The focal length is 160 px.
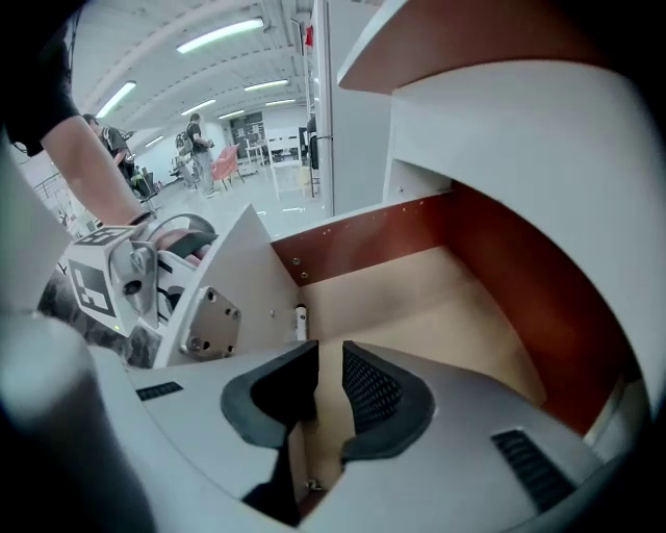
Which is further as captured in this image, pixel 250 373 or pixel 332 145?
pixel 332 145

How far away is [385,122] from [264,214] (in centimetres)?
145.7

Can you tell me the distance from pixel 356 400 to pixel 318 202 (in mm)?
1948

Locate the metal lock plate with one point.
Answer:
(207, 325)

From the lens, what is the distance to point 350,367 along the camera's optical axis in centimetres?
9.3

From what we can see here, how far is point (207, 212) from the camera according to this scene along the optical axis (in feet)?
6.484

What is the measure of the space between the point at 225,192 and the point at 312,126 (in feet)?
7.379

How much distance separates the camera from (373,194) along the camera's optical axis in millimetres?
984

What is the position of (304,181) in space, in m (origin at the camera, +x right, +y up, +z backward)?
(-0.382, 1.175, -2.072)

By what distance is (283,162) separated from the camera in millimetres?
1840

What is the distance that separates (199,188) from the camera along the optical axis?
227.4cm

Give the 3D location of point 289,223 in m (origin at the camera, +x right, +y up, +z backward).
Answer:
(-0.397, 0.395, -1.456)

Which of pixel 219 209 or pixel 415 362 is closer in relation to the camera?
pixel 415 362

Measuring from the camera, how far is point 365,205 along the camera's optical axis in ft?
3.391

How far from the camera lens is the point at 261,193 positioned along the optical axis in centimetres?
228.8

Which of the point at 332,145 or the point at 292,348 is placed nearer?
the point at 292,348

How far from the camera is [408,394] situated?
0.160ft

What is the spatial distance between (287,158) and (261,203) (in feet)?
2.628

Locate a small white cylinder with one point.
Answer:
(301, 319)
